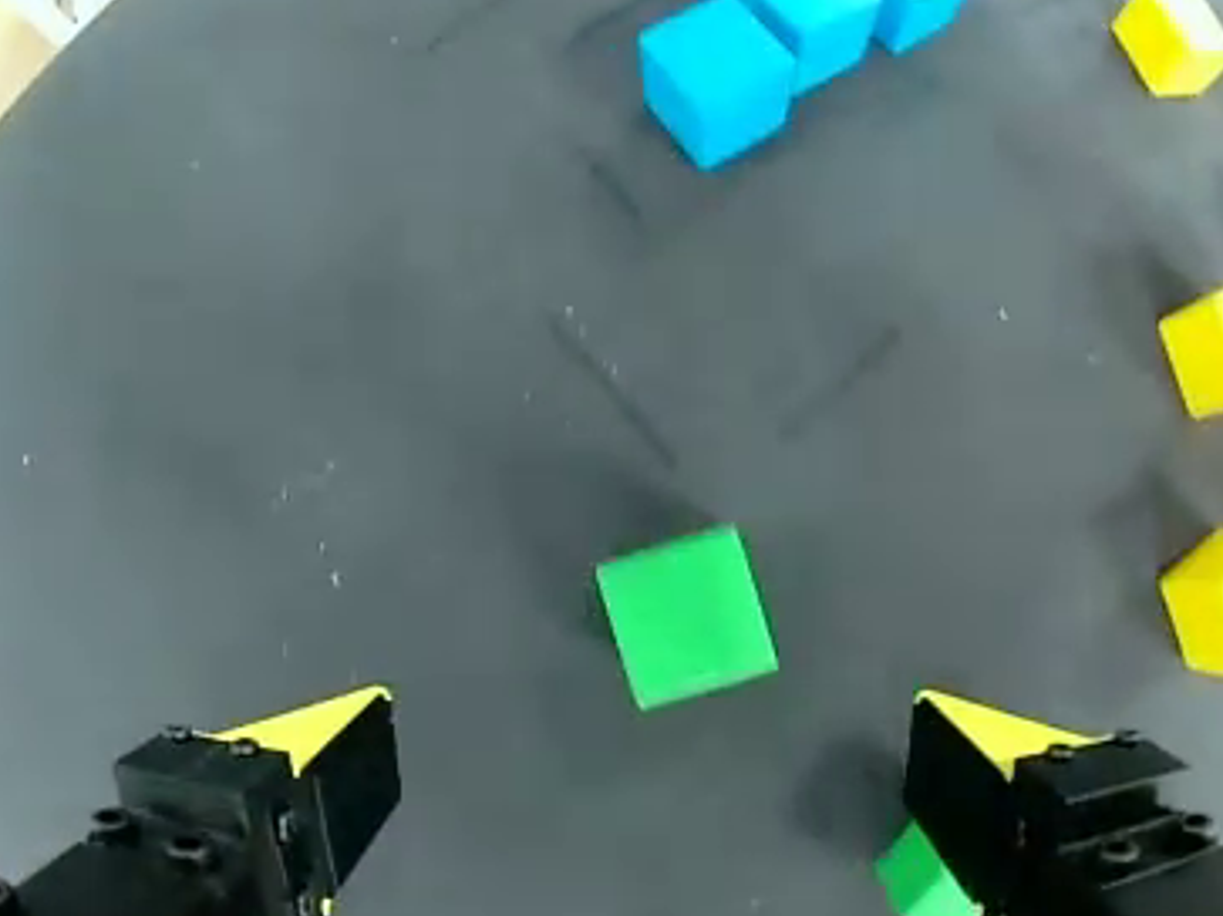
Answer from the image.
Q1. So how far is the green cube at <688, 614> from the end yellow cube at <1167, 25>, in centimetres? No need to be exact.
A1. Approx. 24 cm

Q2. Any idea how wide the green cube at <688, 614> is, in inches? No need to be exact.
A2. Approx. 1 in

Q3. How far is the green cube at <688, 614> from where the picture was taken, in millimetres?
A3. Approx. 139 mm

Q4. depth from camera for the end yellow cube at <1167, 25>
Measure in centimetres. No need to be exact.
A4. Approx. 16 cm

